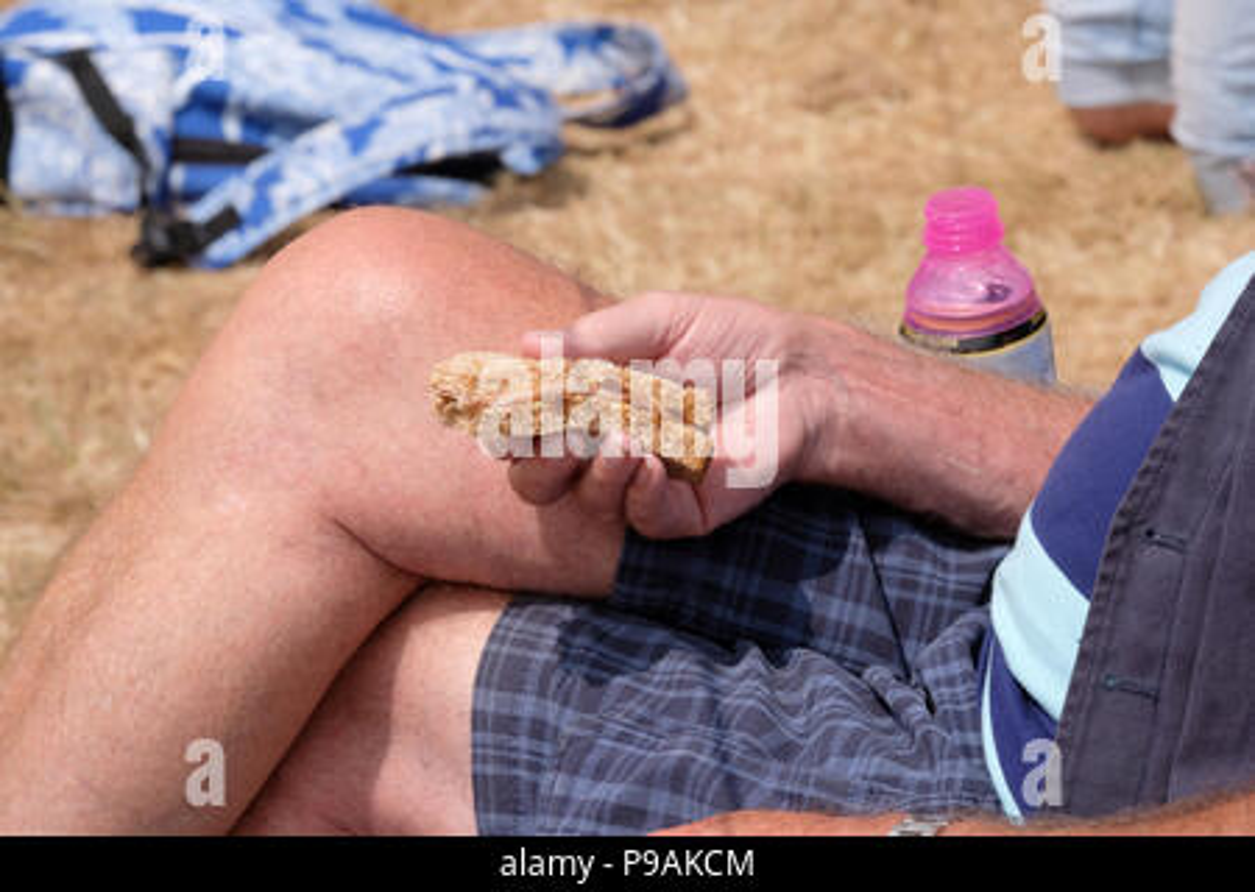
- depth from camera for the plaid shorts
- 963mm
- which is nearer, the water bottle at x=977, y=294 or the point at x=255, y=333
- the point at x=255, y=333
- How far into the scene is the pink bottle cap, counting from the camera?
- 1159mm
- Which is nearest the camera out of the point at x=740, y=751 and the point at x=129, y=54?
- the point at x=740, y=751
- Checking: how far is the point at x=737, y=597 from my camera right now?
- 993mm
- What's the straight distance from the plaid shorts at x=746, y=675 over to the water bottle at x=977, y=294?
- 290mm
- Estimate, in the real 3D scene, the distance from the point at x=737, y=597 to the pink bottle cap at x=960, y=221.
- 285mm
